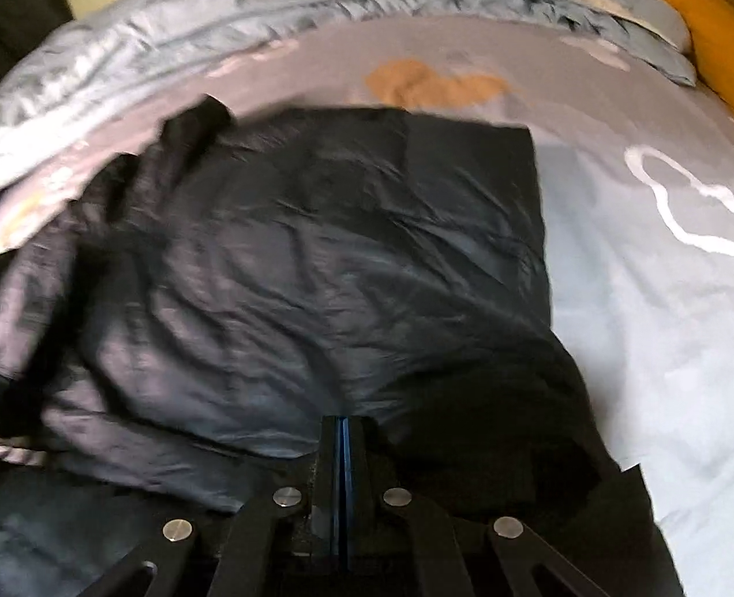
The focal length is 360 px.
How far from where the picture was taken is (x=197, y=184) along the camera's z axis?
0.687ft

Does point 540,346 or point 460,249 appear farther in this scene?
point 460,249

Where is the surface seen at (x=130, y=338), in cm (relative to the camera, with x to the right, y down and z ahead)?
(-12.2, 1.8, 15.4)

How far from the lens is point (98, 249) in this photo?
206 millimetres

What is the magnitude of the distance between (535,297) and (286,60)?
0.42 metres

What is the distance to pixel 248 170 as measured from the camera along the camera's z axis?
20.0 cm

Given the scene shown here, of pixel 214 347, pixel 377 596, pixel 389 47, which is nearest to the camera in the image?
pixel 377 596

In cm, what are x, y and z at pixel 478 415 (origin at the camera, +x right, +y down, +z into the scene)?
(3.8, 3.8, 11.1)

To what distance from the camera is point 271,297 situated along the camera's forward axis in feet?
0.51

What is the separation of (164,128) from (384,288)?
221mm

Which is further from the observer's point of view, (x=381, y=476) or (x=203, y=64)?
(x=203, y=64)

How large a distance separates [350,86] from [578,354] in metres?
0.30

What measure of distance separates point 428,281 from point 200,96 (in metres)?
0.42

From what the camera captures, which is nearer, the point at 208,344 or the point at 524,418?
the point at 524,418

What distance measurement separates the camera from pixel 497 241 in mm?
148

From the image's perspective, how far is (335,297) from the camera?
148 millimetres

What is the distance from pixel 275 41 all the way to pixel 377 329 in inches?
20.45

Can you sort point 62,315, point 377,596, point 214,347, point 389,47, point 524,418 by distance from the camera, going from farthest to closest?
point 389,47 > point 62,315 > point 214,347 > point 524,418 > point 377,596

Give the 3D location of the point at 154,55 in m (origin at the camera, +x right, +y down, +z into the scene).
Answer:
(-0.322, -0.403, 0.393)

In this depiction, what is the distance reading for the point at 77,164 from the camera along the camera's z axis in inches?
14.56

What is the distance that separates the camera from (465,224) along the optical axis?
15.3cm

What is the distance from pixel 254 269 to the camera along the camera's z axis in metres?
0.16

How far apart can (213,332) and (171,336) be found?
2.5 centimetres
